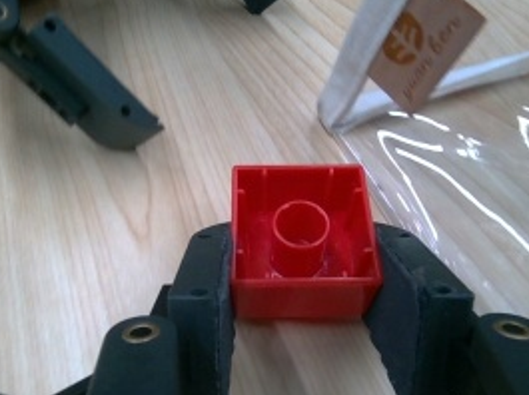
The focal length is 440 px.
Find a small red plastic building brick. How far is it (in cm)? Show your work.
Pixel: (306, 268)
Edge pixels: (306, 166), (306, 318)
Apparent size = 318 - 166 = 152 px
Actual size ≈ 3.1 cm
Depth = focal length * actual size / apparent size = 440 * 3.1 / 152 = 9.0 cm
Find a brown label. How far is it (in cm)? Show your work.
Pixel: (438, 22)
Edge pixels: (393, 24), (449, 66)
Apparent size = sqrt((449 - 393)^2 + (66 - 24)^2) = 70 px
Actual size ≈ 1.7 cm
Depth = focal length * actual size / apparent size = 440 * 1.7 / 70 = 10.7 cm
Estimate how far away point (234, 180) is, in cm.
8.7
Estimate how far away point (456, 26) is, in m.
0.097
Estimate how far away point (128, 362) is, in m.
0.058
